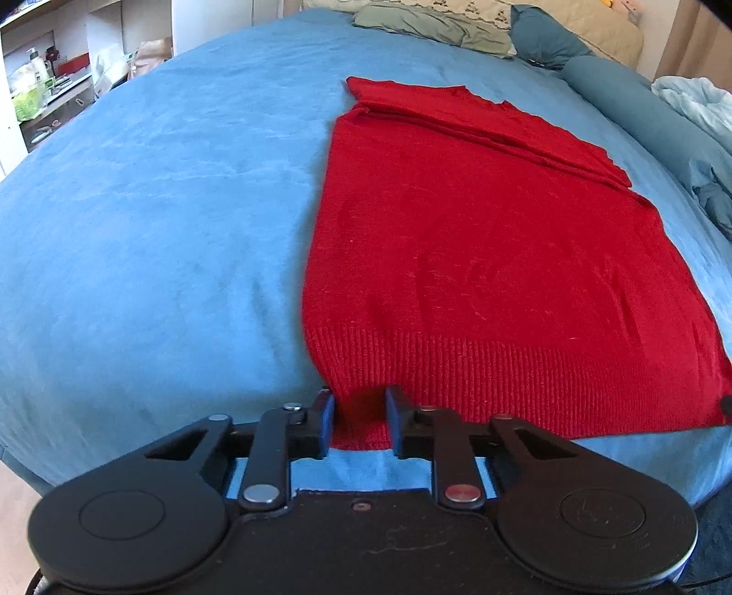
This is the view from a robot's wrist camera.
Find the blue bedsheet and give the pixel. (160, 206)
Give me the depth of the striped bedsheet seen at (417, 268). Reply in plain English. This image doesn't seem to have a striped bedsheet in it.
